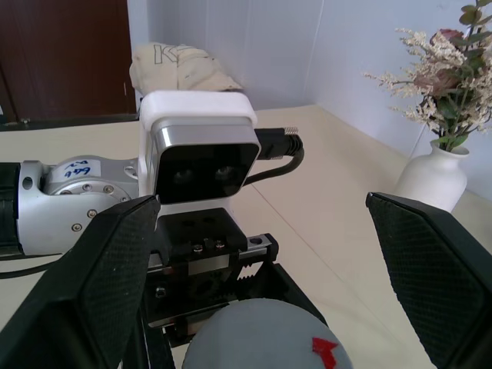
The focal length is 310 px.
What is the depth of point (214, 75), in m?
1.210
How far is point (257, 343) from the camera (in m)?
0.081
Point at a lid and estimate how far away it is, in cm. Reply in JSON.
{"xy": [257, 338], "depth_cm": 8.2}
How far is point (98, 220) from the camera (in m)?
0.074
